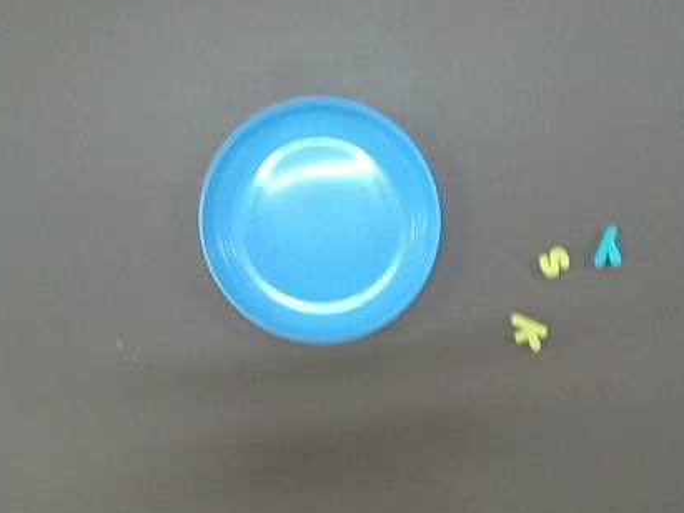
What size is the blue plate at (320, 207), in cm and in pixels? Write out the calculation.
True span ≈ 20.0 cm
Edge pixels: (320, 97), (320, 343)
Span in pixels = 343 - 97 = 246 px
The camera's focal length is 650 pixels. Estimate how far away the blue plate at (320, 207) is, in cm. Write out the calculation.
Depth = focal length * true span / span in pixels = 650 * 20.0 / 246 = 52.8 cm
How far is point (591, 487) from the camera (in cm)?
59.1
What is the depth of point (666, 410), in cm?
57.8
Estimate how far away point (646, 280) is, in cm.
55.7
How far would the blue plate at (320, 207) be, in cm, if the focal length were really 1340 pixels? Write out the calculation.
Depth = focal length * true span / span in pixels = 1340 * 20.0 / 246 = 108.9 cm
